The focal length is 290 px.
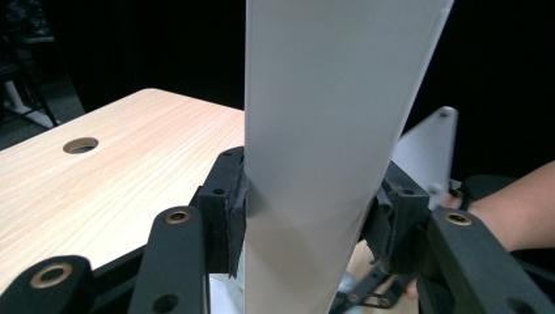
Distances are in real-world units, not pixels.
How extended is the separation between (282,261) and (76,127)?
54.2 centimetres

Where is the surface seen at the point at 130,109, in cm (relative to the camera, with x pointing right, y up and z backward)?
(-30.0, 9.8, -57.7)

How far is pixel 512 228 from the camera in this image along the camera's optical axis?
0.27 meters

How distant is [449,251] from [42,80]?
8.948ft

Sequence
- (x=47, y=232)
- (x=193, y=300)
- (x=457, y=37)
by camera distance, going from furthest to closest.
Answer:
(x=457, y=37) > (x=47, y=232) > (x=193, y=300)

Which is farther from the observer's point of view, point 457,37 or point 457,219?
point 457,37

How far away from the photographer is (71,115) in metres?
1.73

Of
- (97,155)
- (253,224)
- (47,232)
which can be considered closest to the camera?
(253,224)

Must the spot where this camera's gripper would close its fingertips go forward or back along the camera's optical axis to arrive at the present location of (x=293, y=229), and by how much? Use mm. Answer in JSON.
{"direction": "back", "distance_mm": 18}

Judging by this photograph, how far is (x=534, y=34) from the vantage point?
620 mm

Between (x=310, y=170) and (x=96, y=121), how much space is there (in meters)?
0.57

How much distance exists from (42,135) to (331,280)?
55.8cm

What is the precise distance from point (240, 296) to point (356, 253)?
0.14 metres

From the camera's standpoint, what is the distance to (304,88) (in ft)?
0.23

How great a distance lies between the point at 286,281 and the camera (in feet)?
0.40

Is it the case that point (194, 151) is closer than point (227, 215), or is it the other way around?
point (227, 215)

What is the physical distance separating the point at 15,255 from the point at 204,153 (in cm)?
25.7

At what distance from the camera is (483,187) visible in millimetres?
398

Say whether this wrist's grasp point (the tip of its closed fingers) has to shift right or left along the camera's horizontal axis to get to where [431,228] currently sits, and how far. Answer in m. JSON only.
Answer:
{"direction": "right", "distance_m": 0.029}

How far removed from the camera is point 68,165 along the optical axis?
414mm

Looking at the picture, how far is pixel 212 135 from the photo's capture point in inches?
20.50

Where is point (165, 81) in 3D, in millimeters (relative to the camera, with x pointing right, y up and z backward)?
(-503, 341, -1276)

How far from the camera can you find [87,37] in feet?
4.13

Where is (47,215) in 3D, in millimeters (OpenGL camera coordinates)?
(-274, -69, -336)

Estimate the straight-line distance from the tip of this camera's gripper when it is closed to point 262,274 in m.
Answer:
0.05

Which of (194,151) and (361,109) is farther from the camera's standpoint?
(194,151)

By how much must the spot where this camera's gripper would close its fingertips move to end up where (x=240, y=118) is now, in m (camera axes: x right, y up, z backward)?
(-0.086, 0.088, -0.471)
